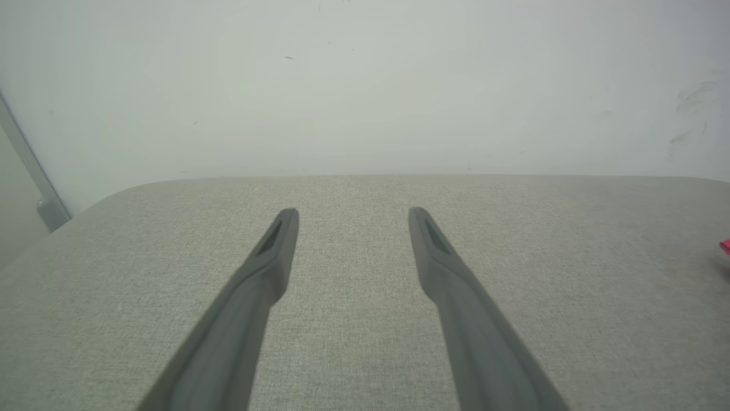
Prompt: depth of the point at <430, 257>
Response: around 81 mm

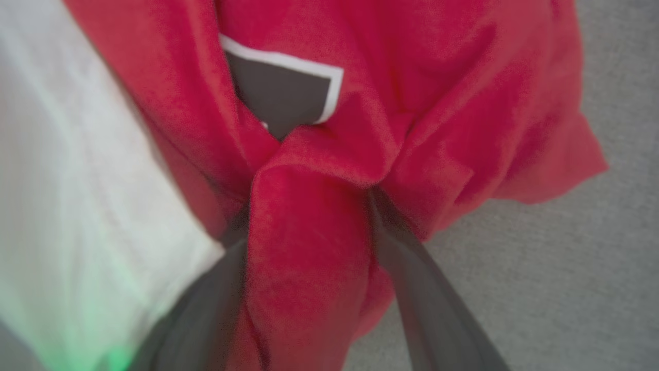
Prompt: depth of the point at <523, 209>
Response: around 83 mm

